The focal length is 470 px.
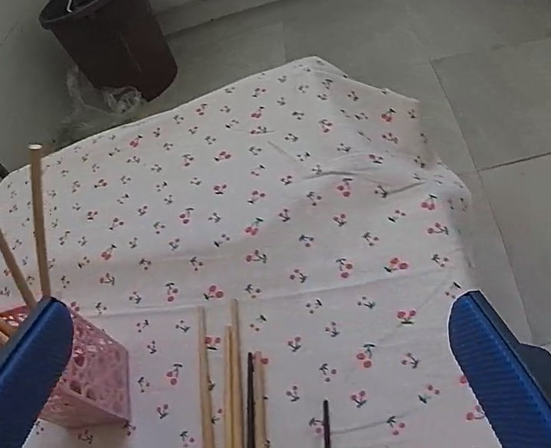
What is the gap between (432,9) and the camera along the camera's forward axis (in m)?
0.96

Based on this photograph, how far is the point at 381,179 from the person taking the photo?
407 mm

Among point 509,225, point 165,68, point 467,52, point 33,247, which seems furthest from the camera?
point 165,68

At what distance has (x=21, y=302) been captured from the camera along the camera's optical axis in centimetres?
45.3

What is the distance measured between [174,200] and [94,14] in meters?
0.62

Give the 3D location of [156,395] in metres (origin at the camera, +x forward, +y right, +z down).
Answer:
(0.354, -0.094, 0.139)

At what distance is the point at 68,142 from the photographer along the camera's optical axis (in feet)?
3.29

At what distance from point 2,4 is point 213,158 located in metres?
0.83

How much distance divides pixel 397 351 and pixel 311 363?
6.2 centimetres

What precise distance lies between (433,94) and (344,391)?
65.8cm

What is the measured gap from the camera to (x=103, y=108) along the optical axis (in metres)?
0.98

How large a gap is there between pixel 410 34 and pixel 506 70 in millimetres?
241

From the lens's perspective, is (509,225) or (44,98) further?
(44,98)

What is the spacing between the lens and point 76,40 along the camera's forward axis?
35.38 inches

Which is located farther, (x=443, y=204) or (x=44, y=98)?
(x=44, y=98)

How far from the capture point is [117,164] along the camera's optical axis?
525mm

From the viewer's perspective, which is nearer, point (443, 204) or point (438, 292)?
point (438, 292)

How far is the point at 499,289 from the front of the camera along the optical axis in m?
0.58

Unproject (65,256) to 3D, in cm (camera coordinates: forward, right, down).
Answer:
(46.3, -22.0, 3.9)

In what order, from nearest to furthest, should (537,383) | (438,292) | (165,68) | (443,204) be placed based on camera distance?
(537,383)
(438,292)
(443,204)
(165,68)

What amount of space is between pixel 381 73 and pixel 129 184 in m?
0.60

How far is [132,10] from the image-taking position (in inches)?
35.41

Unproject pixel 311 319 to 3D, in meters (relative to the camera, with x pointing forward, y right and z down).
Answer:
(0.356, 0.027, 0.073)
